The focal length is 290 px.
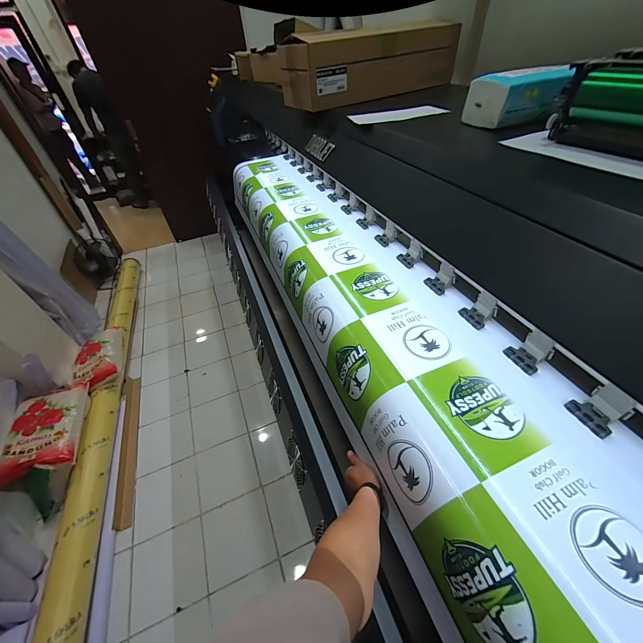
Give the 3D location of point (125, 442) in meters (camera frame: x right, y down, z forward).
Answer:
(-1.142, 0.707, 1.668)

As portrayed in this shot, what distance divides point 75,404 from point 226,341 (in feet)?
3.107

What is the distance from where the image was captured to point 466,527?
453 mm

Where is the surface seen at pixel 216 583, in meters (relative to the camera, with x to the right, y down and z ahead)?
(-0.453, 1.122, 1.232)

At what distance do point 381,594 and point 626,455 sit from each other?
1.519ft

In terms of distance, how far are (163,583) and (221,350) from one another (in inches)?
51.25

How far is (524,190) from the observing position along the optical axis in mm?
469

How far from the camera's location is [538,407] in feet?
1.830

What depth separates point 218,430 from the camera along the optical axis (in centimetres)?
171.7

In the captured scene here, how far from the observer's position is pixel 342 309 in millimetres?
778

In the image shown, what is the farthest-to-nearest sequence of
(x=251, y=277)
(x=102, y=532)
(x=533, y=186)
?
(x=102, y=532), (x=251, y=277), (x=533, y=186)

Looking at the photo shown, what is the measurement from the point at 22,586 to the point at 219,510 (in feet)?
2.600

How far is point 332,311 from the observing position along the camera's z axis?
0.789 metres

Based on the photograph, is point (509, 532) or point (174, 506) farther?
point (174, 506)

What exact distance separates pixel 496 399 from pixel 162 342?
2.395 m

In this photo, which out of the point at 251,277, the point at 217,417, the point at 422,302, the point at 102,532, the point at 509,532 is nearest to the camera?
the point at 509,532

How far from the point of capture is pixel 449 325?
72.2 centimetres

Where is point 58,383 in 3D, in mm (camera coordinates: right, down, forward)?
(-1605, 378, 1739)

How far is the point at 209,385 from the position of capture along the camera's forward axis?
1948 mm

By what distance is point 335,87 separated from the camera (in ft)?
2.443

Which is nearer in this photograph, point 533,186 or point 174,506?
point 533,186

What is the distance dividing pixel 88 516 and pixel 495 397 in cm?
177.3
